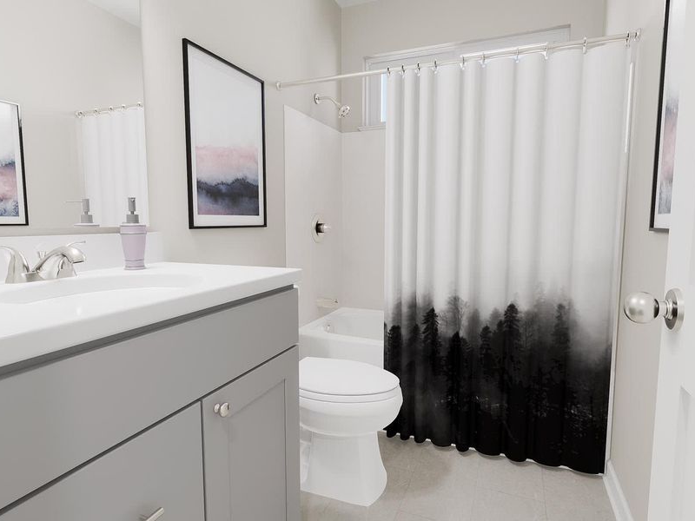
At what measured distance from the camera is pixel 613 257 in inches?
68.1

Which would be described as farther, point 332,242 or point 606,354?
point 332,242

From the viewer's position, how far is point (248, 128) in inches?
73.1

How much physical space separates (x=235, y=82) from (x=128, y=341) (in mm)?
1388

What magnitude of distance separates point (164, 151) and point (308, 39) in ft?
4.39

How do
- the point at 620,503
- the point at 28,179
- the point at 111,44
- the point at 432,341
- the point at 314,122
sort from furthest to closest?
the point at 314,122 > the point at 432,341 > the point at 620,503 > the point at 111,44 > the point at 28,179

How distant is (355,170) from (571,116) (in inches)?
54.0

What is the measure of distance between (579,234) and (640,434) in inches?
30.3

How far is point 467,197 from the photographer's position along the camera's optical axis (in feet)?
6.25

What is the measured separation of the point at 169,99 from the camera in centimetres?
145

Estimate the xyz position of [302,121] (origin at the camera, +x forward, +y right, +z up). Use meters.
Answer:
(2.31, -0.24, 0.75)

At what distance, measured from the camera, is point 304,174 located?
2352 millimetres

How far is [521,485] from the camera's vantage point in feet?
5.71

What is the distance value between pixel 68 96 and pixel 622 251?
1.98 metres

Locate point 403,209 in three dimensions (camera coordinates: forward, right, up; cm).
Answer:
(201, 26, 24)

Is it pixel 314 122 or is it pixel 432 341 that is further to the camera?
pixel 314 122

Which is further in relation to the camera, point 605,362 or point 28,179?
point 605,362

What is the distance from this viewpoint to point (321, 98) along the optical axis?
94.5 inches

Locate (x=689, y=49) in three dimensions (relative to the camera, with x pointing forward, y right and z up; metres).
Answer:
(0.67, 0.53, 0.33)

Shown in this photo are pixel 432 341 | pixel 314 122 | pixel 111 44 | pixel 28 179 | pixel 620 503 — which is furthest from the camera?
pixel 314 122

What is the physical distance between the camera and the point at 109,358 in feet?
2.15

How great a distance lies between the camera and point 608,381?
5.81 feet

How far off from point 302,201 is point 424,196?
712 mm
